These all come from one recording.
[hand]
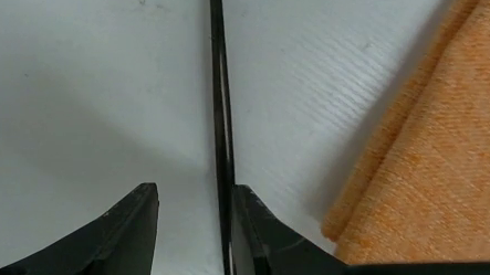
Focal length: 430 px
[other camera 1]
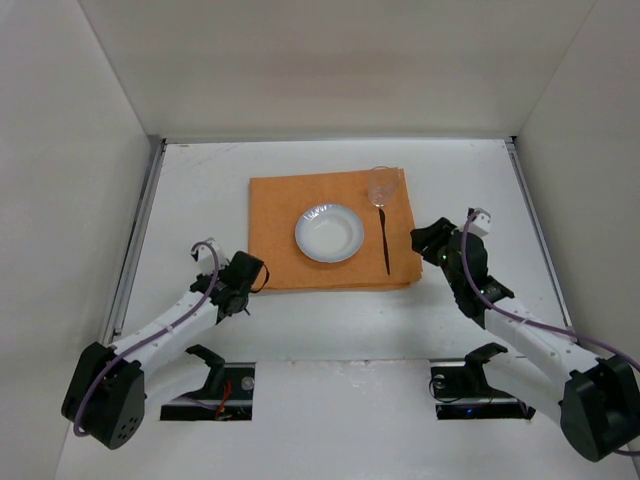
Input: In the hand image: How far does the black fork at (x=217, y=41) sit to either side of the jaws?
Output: right 0.6 cm
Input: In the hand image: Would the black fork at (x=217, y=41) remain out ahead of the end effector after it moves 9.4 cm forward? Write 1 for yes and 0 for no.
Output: 0
